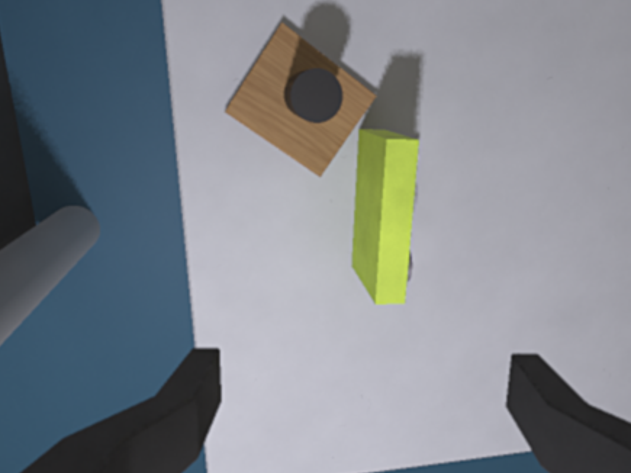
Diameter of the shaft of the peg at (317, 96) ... 0.033 m
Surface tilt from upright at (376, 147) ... 0 deg
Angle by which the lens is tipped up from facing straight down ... 18 deg
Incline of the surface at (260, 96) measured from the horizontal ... 0 deg
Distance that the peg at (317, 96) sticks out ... 0.055 m
